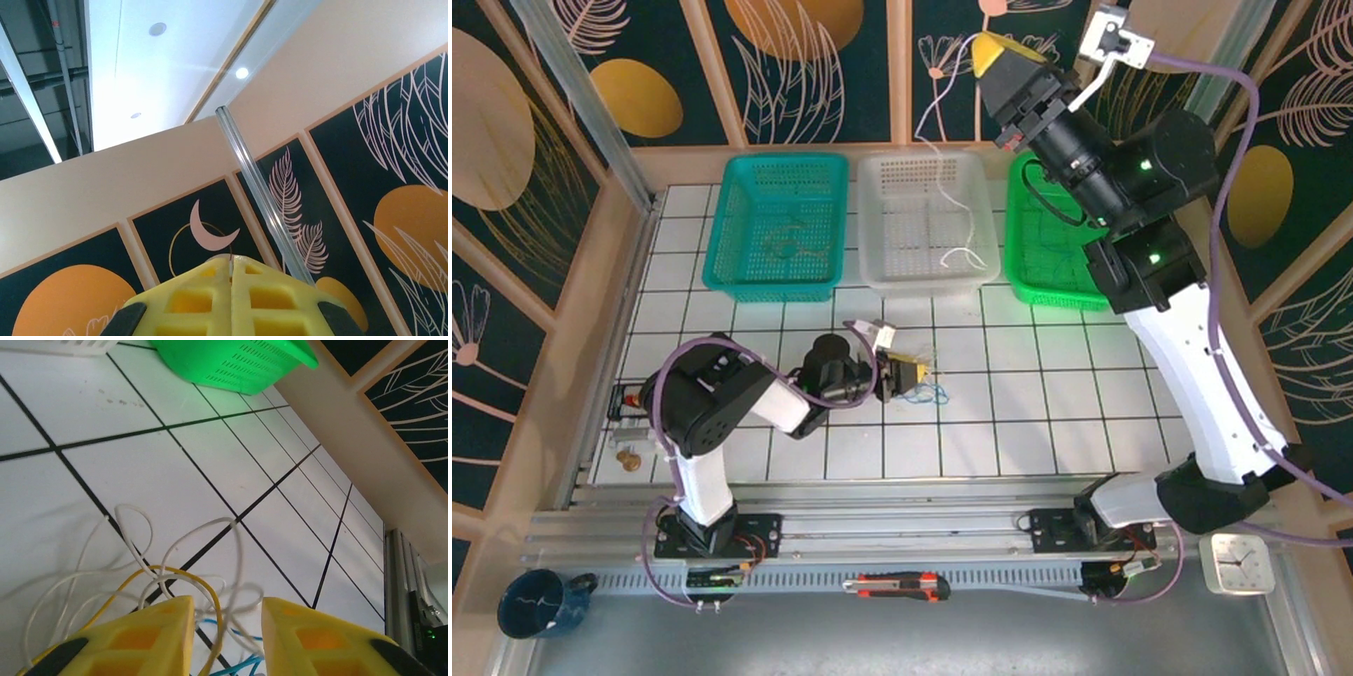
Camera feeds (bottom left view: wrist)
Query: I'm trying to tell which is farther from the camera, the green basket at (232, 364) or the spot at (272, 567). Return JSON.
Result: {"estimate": "green basket at (232, 364)"}
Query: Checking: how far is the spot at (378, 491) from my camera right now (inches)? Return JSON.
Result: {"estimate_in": 23.5}
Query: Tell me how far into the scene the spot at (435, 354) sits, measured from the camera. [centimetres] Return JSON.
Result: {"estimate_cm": 48.3}
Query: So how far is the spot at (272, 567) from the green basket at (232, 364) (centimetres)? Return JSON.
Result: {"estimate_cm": 21.7}
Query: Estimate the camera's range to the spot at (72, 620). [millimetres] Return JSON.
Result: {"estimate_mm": 118}
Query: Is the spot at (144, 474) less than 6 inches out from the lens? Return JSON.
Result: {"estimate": false}
